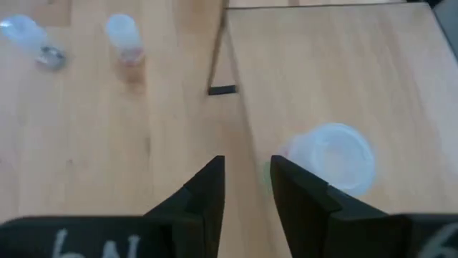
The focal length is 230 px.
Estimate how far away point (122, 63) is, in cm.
31.2
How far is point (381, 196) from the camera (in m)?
0.15
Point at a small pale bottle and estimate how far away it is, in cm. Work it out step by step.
Pixel: (122, 29)
Edge pixels: (114, 14), (137, 64)
Size in pixels = sqrt((137 - 114)**2 + (64 - 14)**2) = 55 px
Physical size ~ 6.4 cm
Depth = focal length * physical size / size in pixels = 230 * 6.4 / 55 = 26.8 cm
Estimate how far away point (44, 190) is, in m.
0.25
